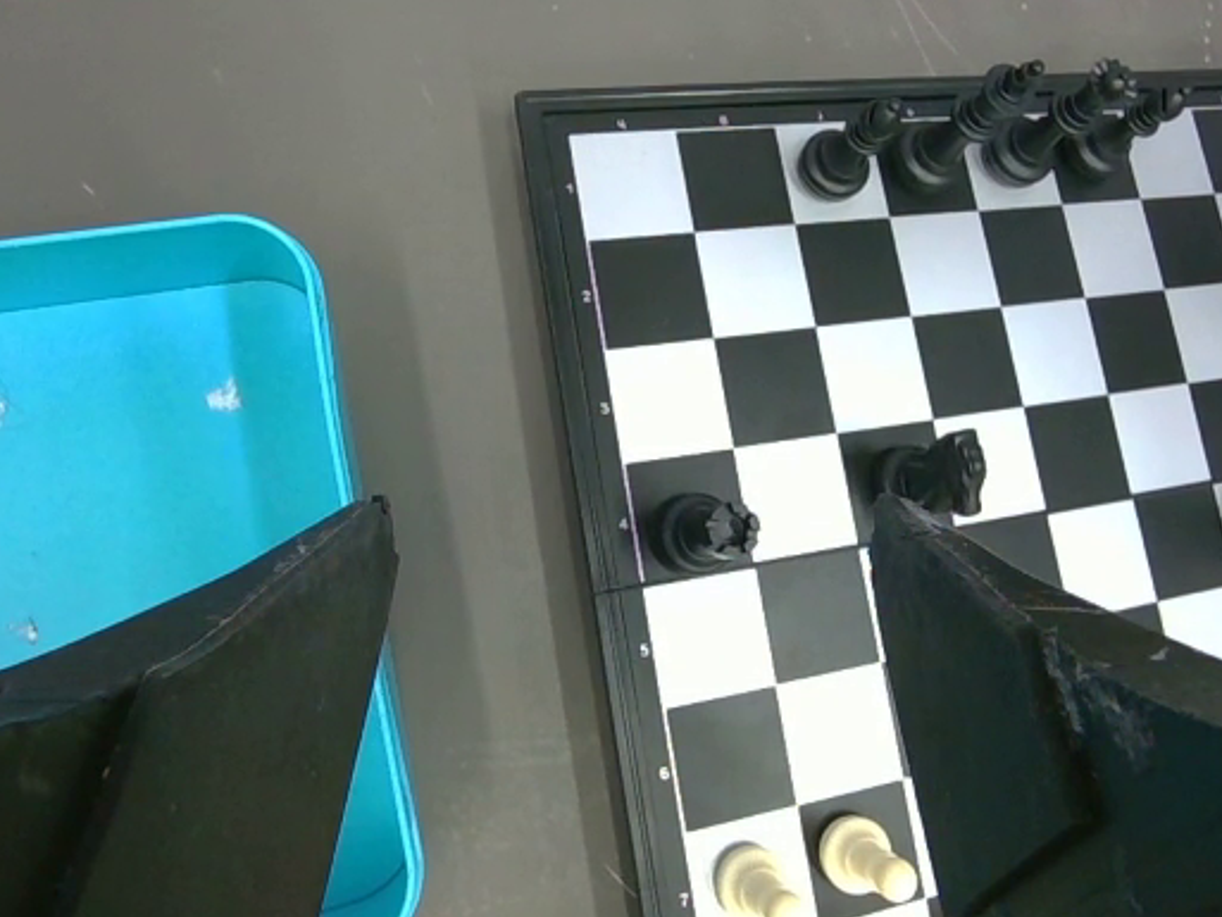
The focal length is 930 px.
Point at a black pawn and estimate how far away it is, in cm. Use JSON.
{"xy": [834, 158], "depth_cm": 30.2}
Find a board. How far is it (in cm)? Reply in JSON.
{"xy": [1137, 332], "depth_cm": 33.3}
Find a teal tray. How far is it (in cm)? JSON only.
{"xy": [94, 415], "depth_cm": 26.6}
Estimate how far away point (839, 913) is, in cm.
27.2
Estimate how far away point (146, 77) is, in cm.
29.0
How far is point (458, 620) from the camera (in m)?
0.28
